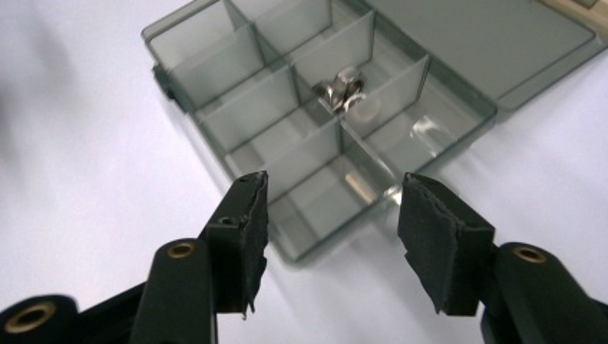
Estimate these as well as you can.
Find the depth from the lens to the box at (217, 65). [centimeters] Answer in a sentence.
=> I'd say 21.6 cm.
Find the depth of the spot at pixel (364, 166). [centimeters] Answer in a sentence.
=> I'd say 19.3 cm.
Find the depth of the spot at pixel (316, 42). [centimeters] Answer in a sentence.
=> I'd say 24.6 cm.
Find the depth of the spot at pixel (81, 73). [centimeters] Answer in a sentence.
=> I'd say 27.7 cm.
